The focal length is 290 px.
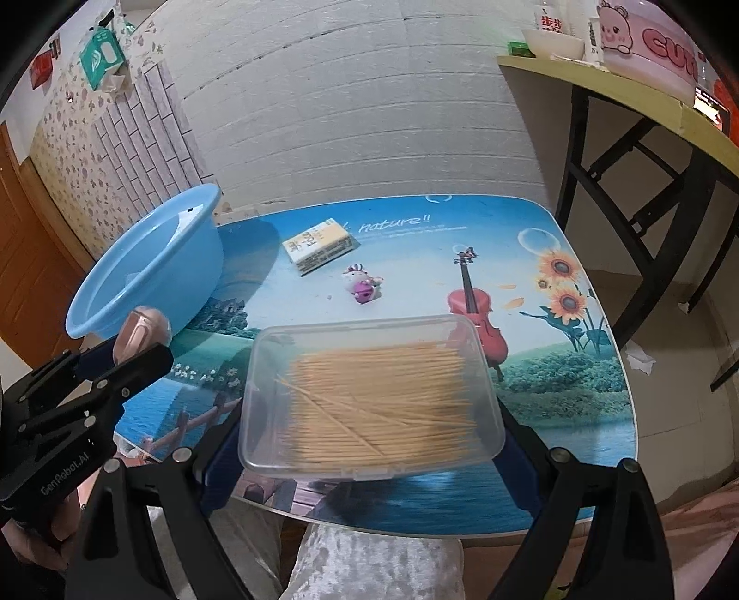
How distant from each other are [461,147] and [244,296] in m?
0.644

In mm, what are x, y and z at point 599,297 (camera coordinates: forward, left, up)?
(802, -857, 76)

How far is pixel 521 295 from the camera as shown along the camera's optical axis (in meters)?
0.213

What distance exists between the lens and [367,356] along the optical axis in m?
0.111

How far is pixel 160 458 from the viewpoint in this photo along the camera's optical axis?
6.58 inches

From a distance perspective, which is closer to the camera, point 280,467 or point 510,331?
point 280,467

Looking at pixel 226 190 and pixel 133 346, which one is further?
pixel 226 190

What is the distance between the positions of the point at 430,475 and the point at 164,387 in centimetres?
24.8

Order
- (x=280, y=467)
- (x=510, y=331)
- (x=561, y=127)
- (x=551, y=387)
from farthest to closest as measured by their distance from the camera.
(x=561, y=127), (x=510, y=331), (x=551, y=387), (x=280, y=467)

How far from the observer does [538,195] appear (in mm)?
646

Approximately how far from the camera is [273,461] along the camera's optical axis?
8.3 cm

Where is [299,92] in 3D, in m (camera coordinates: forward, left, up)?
(0.542, 0.186, 0.583)

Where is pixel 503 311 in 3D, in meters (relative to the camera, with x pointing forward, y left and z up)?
(0.206, -0.105, 0.004)

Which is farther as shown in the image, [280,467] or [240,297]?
[240,297]

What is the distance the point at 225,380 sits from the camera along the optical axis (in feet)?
0.691

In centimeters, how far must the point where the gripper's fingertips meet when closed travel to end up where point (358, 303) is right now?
12.0

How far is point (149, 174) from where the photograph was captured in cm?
77.0

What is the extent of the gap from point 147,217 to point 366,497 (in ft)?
1.508

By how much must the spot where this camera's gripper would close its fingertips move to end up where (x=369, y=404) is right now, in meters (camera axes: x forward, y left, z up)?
(-0.030, 0.001, 0.005)

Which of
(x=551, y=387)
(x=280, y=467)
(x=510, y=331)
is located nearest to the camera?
(x=280, y=467)

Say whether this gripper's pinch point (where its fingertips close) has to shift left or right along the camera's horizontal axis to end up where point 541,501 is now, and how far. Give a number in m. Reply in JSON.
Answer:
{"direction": "right", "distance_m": 0.046}

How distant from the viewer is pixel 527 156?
57.1 centimetres

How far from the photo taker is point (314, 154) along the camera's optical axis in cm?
69.5

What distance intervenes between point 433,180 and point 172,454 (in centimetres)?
80.1

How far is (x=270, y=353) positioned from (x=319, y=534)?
6.68 inches

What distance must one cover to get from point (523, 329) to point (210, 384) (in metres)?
0.258

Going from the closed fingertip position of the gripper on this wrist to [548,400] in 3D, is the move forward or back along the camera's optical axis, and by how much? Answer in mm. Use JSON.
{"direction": "forward", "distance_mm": 24}
